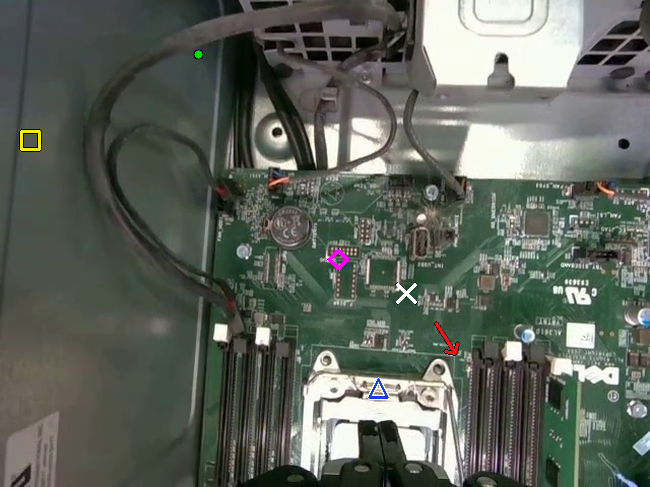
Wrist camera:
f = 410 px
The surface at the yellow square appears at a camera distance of 0.097 meters.
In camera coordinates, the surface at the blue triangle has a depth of 0.194 meters.
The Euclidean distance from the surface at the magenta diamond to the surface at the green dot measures 0.118 meters.
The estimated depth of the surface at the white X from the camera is 0.201 meters.
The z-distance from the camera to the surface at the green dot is 0.187 meters.
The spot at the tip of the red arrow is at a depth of 0.197 meters.
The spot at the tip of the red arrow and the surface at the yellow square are 0.185 meters apart.
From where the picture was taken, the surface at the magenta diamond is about 0.206 meters away.
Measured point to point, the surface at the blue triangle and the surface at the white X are 0.048 meters apart.
